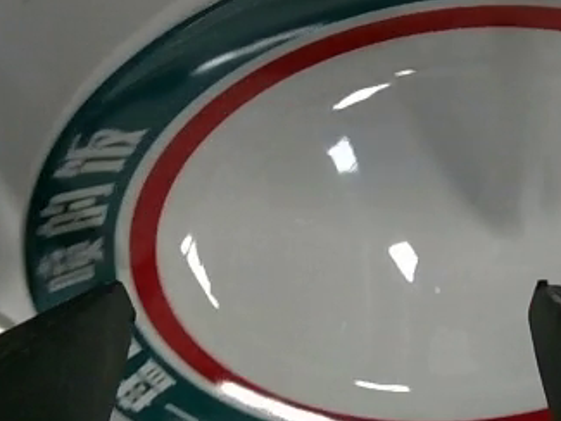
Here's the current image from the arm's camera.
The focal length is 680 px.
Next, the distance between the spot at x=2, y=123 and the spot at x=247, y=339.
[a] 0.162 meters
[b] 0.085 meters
[b] 0.085 meters
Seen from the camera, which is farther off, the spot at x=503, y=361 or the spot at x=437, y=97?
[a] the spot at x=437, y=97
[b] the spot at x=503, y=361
[b] the spot at x=503, y=361
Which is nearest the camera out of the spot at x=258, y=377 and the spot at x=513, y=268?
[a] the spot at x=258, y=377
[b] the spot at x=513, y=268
[b] the spot at x=513, y=268
